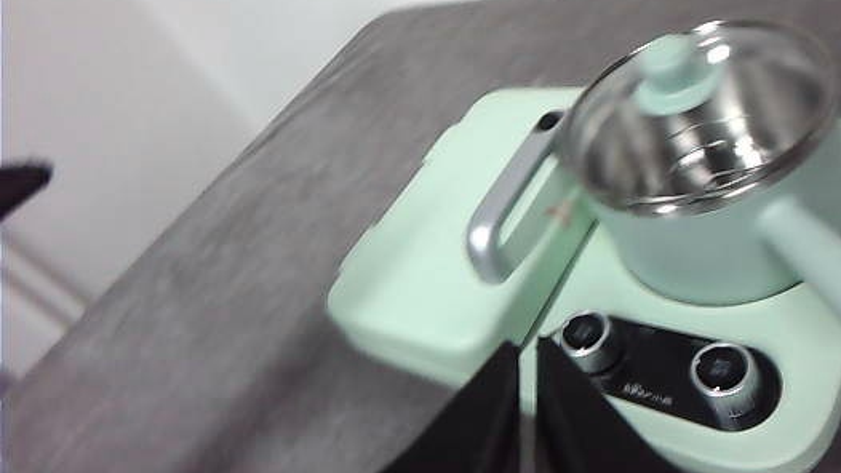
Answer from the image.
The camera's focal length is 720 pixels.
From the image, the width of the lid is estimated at 9.9 cm.
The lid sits 40.5 cm from the camera.
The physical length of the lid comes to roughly 15.1 cm.
